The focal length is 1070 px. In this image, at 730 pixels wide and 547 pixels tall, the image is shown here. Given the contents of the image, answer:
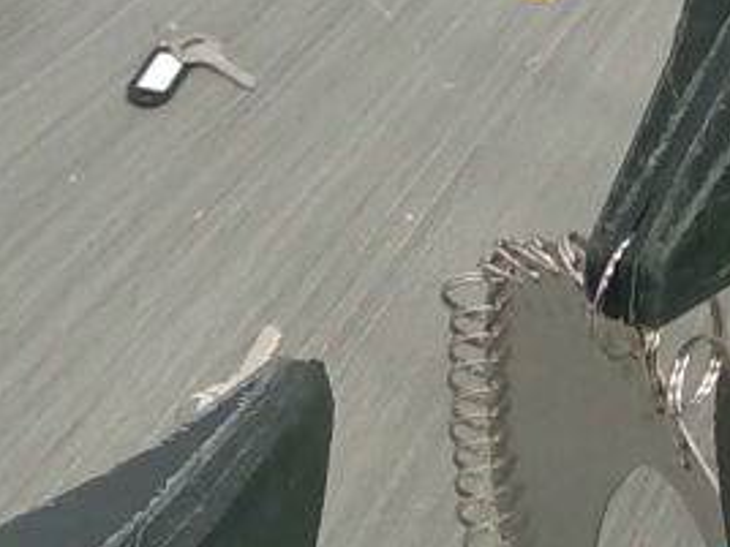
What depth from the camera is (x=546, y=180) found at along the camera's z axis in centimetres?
48.8

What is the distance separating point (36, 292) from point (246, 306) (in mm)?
85

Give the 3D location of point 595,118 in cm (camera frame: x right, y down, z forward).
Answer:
(11.3, -7.7, 51.7)

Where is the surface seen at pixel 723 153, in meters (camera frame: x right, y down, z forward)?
(0.053, -0.018, 0.154)

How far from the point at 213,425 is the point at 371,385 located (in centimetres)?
30.0

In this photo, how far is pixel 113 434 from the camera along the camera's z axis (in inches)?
16.10

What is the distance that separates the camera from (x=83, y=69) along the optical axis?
1.832 feet

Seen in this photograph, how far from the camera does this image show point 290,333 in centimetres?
43.6

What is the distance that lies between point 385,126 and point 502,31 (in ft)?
0.328

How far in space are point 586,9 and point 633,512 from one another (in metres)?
0.316

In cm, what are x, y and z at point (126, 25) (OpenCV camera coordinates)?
(-12.2, -13.0, 58.3)

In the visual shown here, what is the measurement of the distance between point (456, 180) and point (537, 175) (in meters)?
0.038

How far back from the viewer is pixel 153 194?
0.494 m

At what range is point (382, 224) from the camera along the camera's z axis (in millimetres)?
475

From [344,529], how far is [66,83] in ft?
0.945

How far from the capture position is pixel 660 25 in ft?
1.870

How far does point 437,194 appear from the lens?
48.6 cm

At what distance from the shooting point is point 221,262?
0.465m
